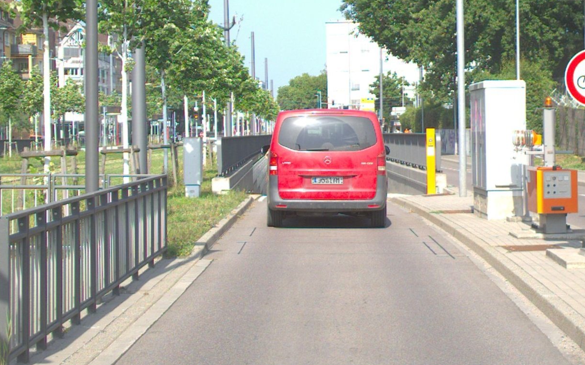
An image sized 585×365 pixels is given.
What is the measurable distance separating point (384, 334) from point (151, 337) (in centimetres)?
174

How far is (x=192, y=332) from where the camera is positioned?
40.1ft

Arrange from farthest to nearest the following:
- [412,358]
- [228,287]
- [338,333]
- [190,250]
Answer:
[190,250]
[228,287]
[338,333]
[412,358]

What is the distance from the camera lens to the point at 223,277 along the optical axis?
1664 centimetres

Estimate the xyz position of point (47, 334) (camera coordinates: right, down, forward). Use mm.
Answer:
(-1580, 972, 10714)

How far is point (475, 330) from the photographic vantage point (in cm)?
1249

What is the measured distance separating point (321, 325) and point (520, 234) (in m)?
9.35

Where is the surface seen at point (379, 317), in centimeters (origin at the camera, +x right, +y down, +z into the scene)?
(71, 110, 1348)

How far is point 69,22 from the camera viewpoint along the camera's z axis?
22.2m

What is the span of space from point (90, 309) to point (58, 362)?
188cm

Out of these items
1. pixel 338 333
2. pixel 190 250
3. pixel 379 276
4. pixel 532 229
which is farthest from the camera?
pixel 532 229

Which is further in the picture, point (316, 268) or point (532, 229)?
point (532, 229)

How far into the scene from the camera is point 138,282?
15.7 metres

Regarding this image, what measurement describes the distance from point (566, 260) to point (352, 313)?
160 inches

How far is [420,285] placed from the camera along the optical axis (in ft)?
52.8

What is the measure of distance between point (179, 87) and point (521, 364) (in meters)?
31.9

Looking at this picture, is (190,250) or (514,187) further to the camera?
(514,187)

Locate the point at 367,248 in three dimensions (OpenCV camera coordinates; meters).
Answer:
(0.95, 0.83, 20.99)

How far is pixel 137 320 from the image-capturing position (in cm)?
1281

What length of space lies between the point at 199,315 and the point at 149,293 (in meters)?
1.68

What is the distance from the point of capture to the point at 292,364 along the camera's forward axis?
10.6 meters

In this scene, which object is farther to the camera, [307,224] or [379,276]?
[307,224]

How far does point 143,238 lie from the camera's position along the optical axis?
15.6m
